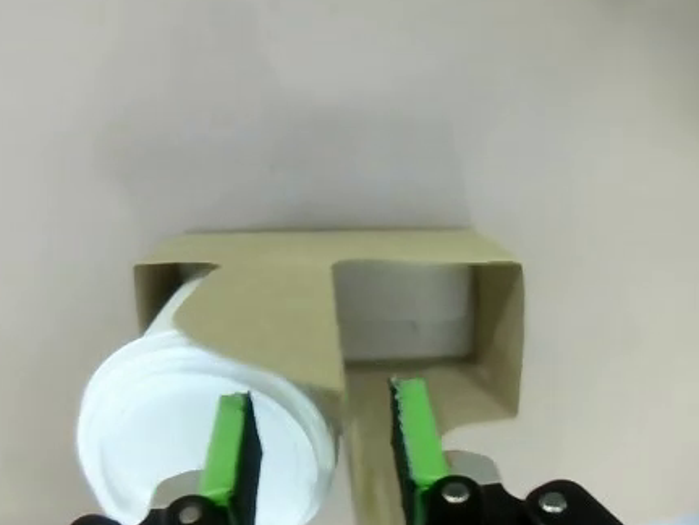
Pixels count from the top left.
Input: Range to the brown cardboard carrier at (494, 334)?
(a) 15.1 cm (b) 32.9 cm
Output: (b) 32.9 cm
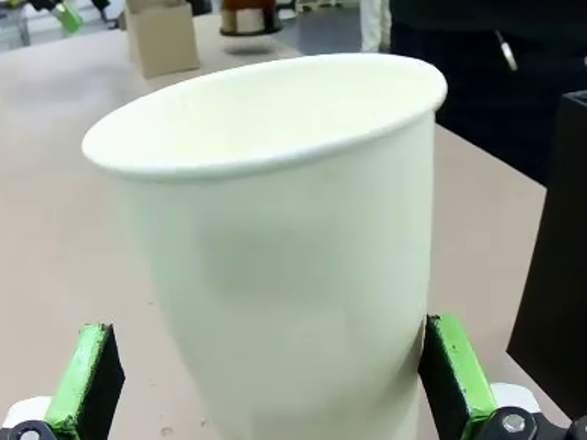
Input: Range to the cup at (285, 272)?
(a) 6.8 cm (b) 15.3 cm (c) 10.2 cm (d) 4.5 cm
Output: (c) 10.2 cm
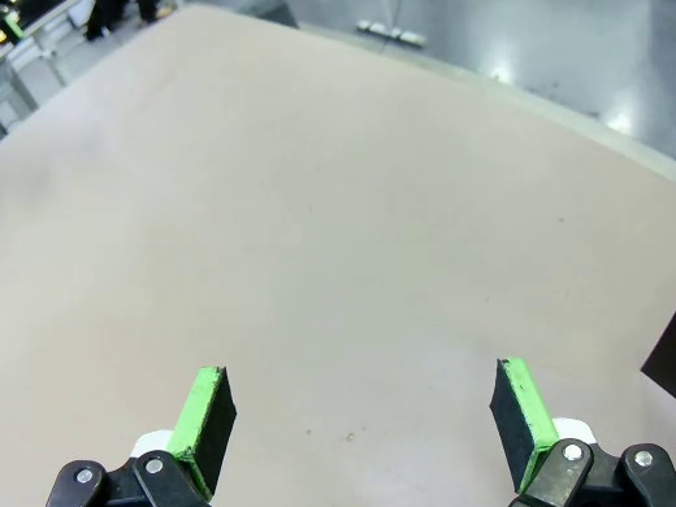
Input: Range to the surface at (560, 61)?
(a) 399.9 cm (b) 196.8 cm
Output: (b) 196.8 cm
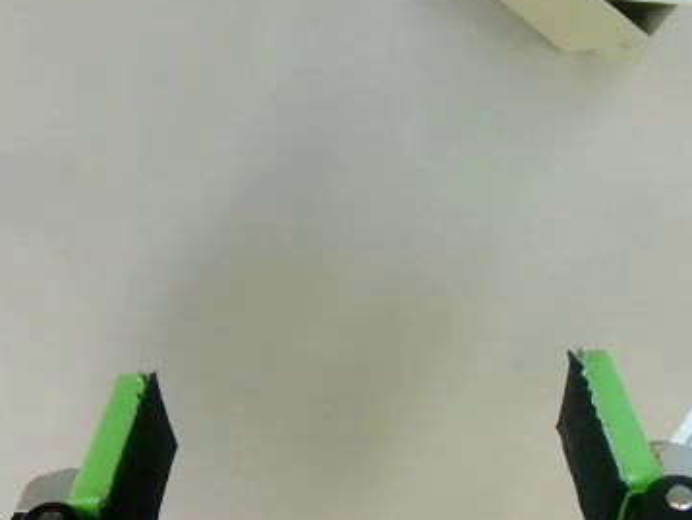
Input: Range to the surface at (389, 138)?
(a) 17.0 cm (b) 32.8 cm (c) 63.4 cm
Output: (b) 32.8 cm
